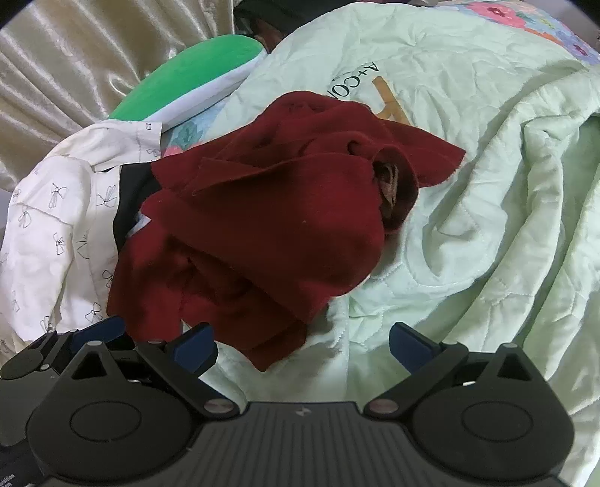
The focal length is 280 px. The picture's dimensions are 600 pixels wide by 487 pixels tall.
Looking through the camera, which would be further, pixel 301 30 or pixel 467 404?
pixel 301 30

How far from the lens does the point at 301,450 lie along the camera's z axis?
43 millimetres

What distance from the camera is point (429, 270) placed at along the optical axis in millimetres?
211

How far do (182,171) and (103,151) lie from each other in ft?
0.518

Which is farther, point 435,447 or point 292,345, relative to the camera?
point 292,345

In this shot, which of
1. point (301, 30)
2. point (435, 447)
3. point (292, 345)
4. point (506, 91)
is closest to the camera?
point (435, 447)

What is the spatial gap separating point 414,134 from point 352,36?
0.230 metres

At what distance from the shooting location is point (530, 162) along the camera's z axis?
0.222 m

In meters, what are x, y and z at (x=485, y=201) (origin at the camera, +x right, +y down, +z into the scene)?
(0.178, -0.054, 0.221)

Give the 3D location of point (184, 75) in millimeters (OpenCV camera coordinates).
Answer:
(-175, -277, 328)

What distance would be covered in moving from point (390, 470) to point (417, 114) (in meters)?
0.337

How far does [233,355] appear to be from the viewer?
21.9 centimetres

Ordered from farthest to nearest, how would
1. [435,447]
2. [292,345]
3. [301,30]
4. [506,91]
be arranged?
[301,30]
[506,91]
[292,345]
[435,447]

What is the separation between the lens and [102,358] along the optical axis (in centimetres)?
6.5

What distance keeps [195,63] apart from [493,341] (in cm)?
51.0

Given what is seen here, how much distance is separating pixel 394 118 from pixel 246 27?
1.404 feet

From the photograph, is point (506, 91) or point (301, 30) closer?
point (506, 91)

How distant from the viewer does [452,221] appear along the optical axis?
0.221 meters

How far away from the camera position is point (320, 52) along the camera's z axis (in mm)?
313

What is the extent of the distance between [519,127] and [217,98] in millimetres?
409

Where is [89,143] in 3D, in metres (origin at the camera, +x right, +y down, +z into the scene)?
(-0.276, -0.150, 0.264)

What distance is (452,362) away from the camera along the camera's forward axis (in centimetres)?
7.0

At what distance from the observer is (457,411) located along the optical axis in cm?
4.8
